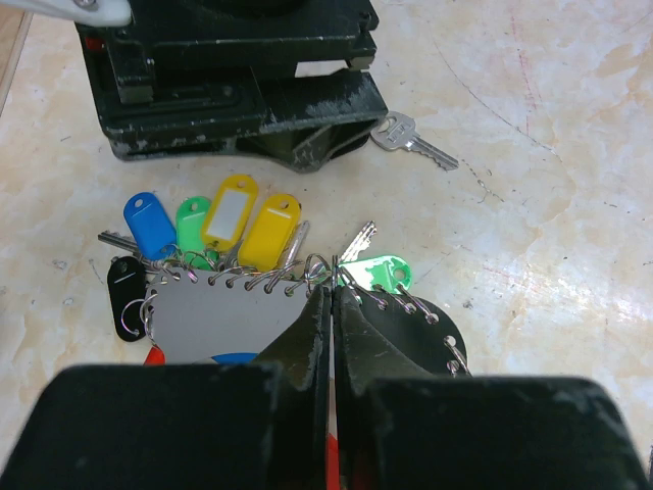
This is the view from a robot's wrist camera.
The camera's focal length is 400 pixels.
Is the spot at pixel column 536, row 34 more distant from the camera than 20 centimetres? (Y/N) Y
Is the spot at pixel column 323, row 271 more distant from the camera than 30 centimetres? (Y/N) N
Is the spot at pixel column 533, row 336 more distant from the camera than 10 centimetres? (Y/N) Y
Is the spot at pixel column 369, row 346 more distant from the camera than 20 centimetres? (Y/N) N
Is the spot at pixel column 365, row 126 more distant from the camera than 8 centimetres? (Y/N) Y
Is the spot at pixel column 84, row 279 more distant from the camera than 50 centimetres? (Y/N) N
